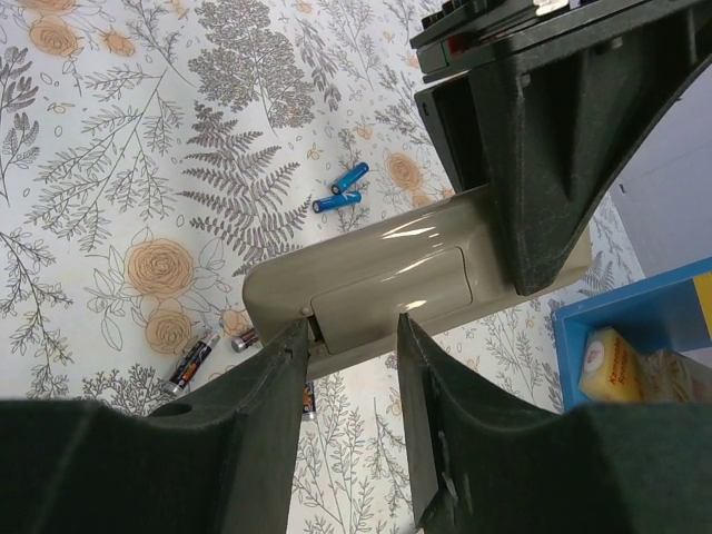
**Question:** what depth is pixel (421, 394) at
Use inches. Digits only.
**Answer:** 3.5

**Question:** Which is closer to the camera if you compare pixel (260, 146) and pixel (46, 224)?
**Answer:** pixel (46, 224)

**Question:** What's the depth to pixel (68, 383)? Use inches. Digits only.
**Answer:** 8.9

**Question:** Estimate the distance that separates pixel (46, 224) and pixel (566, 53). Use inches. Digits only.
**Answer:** 10.7

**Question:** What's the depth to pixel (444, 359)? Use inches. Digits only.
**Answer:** 4.1

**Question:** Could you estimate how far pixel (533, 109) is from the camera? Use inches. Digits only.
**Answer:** 5.1

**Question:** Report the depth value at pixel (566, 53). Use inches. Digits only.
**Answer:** 4.4

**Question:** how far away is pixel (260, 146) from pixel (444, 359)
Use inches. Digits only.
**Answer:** 11.1

